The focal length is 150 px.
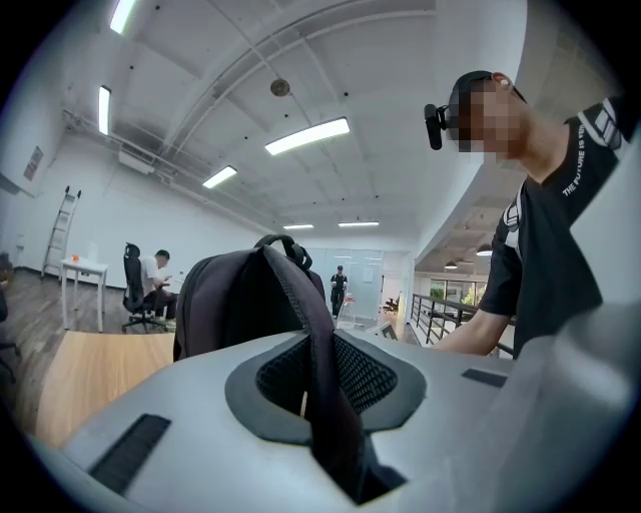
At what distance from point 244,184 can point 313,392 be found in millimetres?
5324

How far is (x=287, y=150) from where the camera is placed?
287.9 cm

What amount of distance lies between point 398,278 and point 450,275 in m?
2.482

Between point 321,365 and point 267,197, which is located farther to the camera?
point 267,197

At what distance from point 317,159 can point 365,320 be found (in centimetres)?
485.2

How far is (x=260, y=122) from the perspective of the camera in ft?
6.961

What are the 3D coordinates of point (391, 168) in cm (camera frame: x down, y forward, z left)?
(-198.5, 299.0, -157.2)

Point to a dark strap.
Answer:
[329,401]

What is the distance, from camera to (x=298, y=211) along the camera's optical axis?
5570 millimetres

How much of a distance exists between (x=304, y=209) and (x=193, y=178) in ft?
11.928

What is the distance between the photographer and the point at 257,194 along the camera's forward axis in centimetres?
481.3

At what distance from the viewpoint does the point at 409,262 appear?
15.306ft

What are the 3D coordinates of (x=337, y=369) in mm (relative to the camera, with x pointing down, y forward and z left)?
(83, 96, -11)

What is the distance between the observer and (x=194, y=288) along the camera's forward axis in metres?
0.172

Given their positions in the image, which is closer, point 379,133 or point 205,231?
point 379,133

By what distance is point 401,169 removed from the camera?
2.932 metres

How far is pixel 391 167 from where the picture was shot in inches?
116.12

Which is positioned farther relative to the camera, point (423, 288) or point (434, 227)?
point (423, 288)
